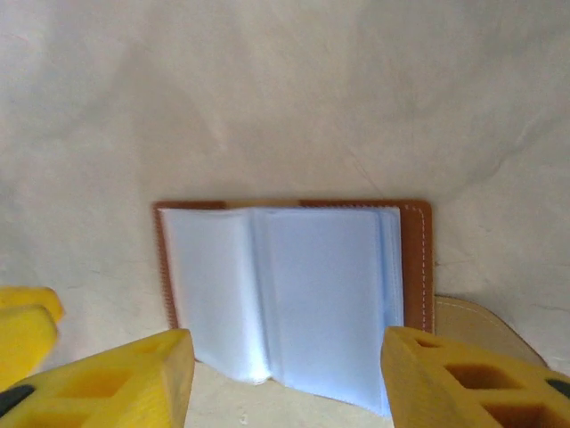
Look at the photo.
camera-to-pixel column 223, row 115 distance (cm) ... 18.1
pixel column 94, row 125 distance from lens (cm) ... 23.5
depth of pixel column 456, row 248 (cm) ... 13.9
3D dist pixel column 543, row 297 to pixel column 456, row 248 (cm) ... 3.4
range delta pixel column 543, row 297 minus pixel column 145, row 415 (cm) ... 6.3
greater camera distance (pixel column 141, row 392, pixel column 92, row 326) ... pixel column 92, row 326
